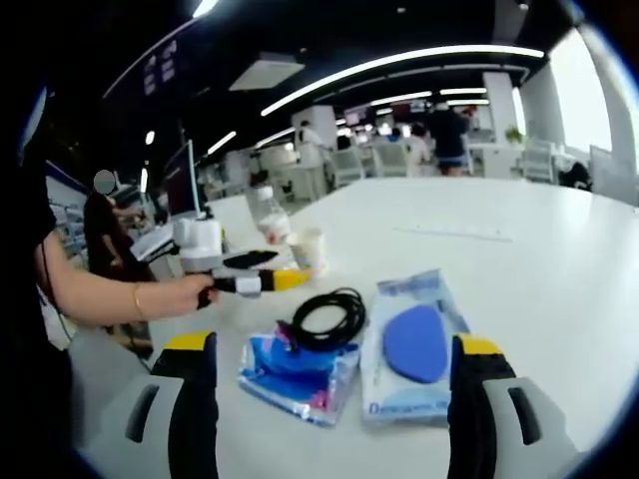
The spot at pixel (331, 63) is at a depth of 2.9 m.
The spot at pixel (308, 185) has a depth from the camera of 3.8 m.
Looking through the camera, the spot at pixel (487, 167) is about 2.1 m away.
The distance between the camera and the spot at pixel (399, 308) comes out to 0.3 m.
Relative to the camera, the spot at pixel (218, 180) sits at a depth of 5.0 m.
